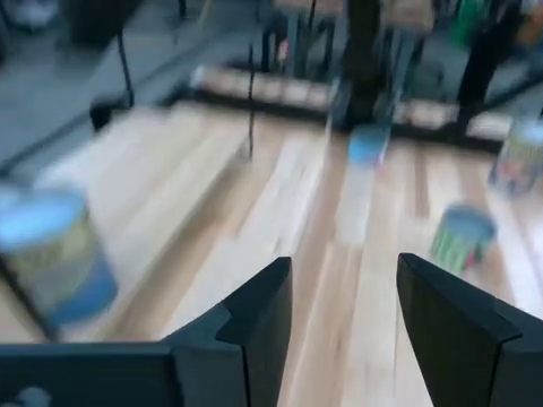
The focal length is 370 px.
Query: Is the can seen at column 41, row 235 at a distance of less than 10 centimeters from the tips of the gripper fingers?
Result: no
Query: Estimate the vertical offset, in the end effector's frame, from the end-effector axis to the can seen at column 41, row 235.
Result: down: 4.4 centimeters
